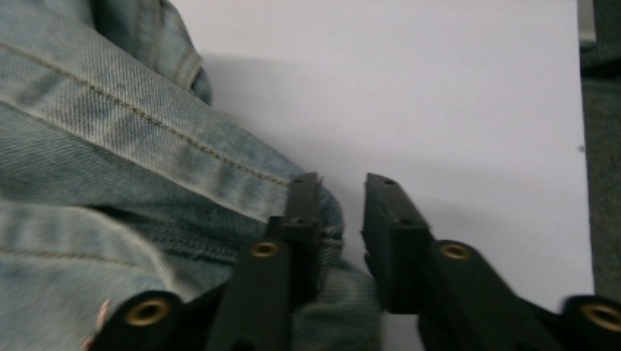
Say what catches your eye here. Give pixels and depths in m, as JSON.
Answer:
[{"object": "crumpled jeans", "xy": [110, 182], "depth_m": 0.120}]

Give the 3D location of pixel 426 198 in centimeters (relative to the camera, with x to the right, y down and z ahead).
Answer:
(5.6, 1.1, 15.2)

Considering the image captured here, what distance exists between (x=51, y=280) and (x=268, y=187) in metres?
0.116

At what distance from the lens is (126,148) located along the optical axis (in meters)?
0.102

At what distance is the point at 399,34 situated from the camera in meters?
0.219

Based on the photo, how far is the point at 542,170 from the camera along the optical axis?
5.89 inches

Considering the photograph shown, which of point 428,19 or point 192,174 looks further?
point 428,19

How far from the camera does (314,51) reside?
0.224 meters

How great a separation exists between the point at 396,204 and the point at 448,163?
0.092 m

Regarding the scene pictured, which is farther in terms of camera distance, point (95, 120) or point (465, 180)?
point (465, 180)

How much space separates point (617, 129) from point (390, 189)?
1150mm

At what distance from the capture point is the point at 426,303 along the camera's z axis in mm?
68

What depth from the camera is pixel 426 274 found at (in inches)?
2.65

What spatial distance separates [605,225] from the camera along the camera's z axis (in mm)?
770

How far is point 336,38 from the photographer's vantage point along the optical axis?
228 millimetres

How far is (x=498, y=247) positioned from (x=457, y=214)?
0.069 feet

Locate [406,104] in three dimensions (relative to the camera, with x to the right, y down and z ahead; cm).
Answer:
(5.6, -4.1, 18.4)

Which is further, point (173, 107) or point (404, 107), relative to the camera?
point (404, 107)
